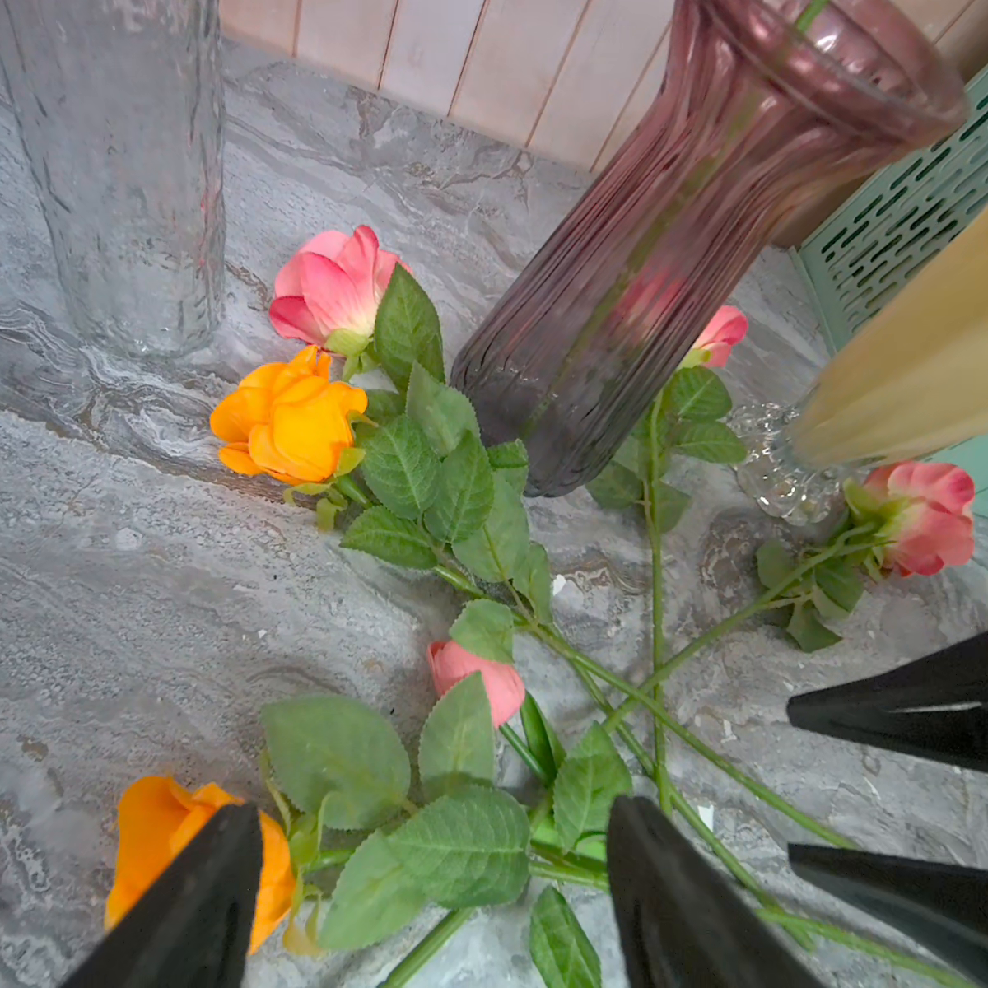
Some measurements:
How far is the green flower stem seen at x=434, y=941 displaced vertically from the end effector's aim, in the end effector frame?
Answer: 5.3 inches down.
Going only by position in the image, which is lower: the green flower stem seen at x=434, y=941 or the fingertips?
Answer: The green flower stem seen at x=434, y=941.
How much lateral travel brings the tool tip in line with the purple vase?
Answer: 3.8 inches to the right.
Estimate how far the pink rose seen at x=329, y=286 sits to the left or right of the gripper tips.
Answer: 2.1 inches to the left.
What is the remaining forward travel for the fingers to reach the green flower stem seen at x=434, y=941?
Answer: 2.0 inches.
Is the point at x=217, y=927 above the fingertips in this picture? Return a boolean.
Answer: False.
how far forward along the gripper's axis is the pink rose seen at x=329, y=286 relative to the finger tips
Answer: 9.4 inches.
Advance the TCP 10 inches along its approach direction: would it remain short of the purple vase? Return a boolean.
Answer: False
